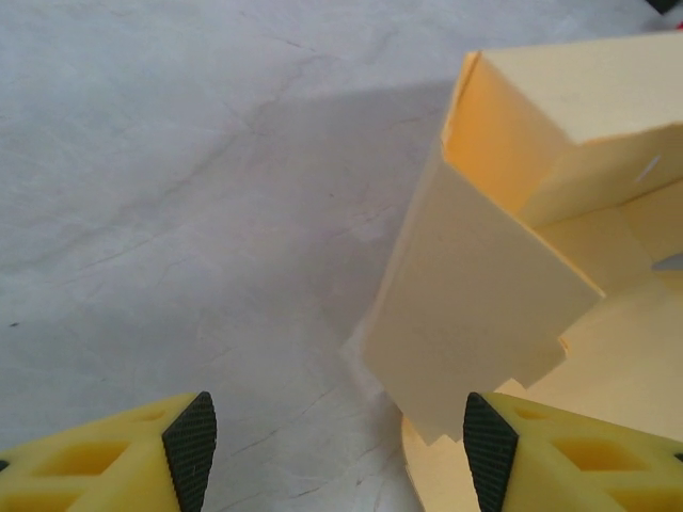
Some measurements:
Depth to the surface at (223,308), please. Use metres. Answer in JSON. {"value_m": 0.166}
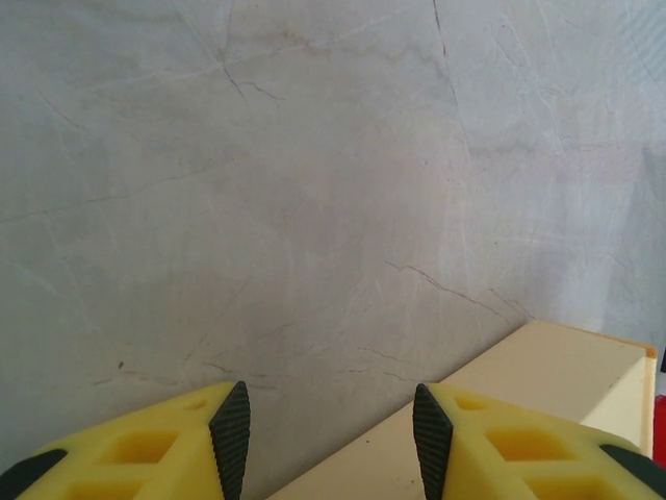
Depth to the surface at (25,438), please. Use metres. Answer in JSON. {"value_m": 0.069}
